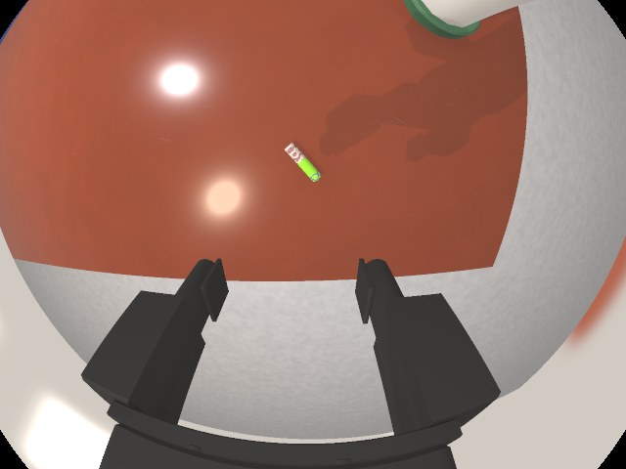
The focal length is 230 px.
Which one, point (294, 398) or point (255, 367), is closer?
point (255, 367)

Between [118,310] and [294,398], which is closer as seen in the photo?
[118,310]

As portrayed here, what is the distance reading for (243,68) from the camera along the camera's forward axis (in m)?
0.175

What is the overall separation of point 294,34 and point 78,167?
0.355m

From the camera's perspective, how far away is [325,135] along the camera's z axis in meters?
0.209

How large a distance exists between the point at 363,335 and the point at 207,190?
134.9cm

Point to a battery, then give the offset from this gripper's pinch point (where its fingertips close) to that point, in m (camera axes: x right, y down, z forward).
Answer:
(302, 162), offset (0.002, -0.090, 0.096)

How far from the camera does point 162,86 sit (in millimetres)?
175

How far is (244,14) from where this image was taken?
0.144m

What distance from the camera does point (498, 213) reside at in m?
0.243

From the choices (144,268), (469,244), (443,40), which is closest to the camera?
(443,40)

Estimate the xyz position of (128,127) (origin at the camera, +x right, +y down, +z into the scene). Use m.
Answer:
(-0.222, -0.129, 0.193)

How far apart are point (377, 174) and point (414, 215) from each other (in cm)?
6.8

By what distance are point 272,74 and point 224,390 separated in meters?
2.537

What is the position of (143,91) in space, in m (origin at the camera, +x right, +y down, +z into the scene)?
(-0.193, -0.163, 0.174)

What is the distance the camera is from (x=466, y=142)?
20.4 centimetres

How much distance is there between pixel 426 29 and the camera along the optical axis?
0.483 feet

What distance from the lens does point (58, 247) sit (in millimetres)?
279
